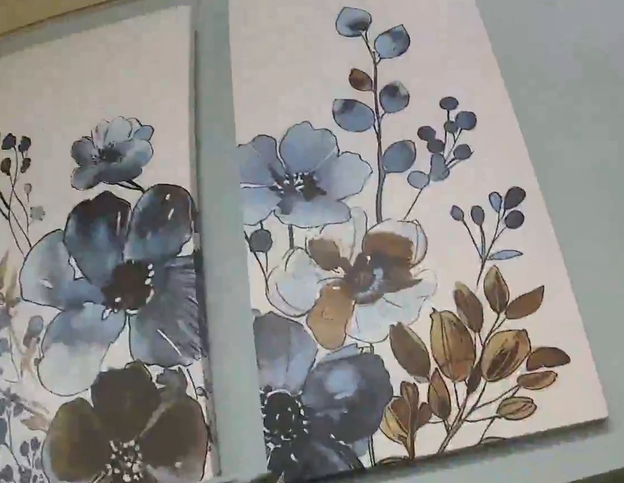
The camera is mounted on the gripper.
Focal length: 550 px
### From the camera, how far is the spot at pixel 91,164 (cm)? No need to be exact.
about 131 centimetres

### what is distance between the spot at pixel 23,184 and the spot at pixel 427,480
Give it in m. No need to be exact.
about 1.10 metres

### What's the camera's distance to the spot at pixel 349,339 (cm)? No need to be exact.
about 100 centimetres

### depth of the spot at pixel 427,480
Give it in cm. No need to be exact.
about 88 centimetres

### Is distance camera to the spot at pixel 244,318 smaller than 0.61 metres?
no

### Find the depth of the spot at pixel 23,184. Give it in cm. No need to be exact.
about 133 centimetres

